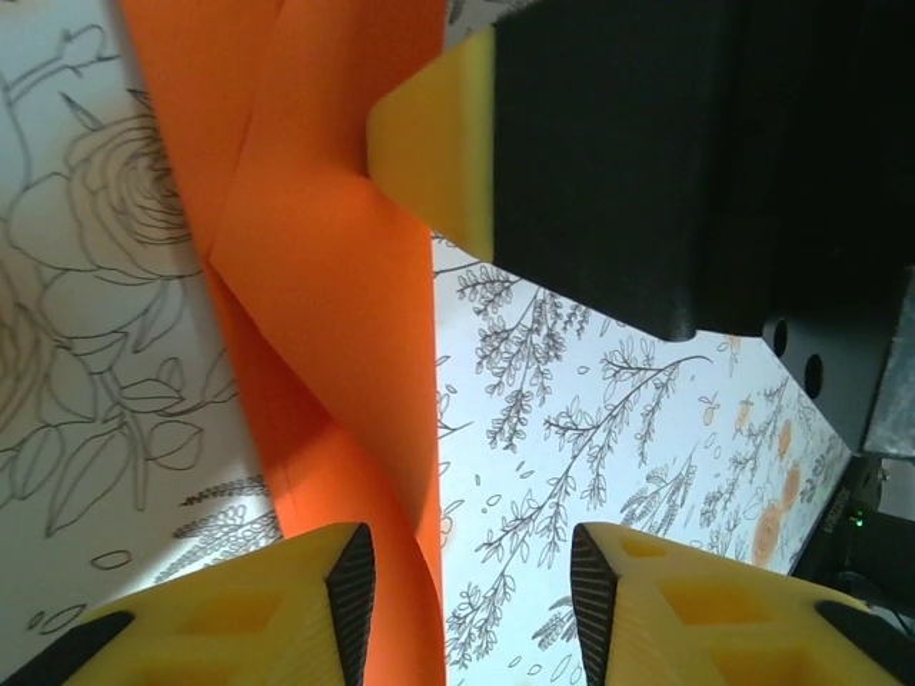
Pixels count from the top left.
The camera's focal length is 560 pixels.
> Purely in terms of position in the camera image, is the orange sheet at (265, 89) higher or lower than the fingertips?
In the camera image, the orange sheet at (265, 89) appears higher than the fingertips.
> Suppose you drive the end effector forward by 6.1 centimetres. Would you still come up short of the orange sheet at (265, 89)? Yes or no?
No.
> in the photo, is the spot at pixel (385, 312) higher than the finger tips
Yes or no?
Yes.
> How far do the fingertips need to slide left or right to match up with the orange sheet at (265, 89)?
Approximately 38 millimetres to the left.
